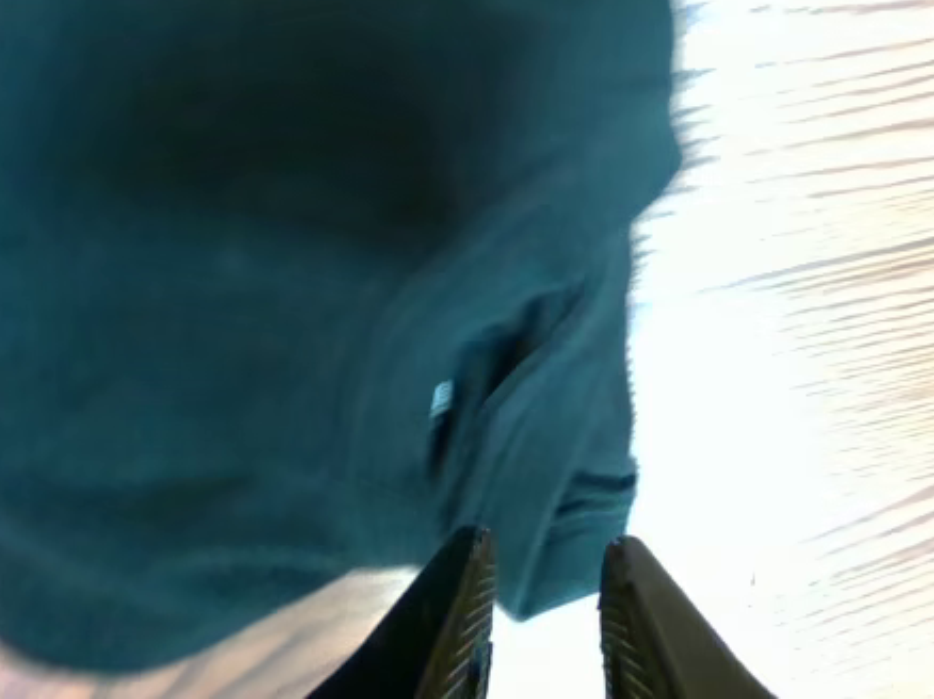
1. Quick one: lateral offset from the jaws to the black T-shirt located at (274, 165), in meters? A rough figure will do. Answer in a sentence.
The sideways correction needed to align the end effector with the black T-shirt is 0.07 m to the left.
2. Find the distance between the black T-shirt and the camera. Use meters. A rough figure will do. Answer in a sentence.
Seen from the camera, the black T-shirt lies at a depth of 0.17 m.
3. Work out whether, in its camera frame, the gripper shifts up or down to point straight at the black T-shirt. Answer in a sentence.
In the camera picture, the vertical way to aim at the black T-shirt is up.
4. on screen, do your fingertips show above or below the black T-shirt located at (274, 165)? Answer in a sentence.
In the photo, the fingertips are below the black T-shirt located at (274, 165).
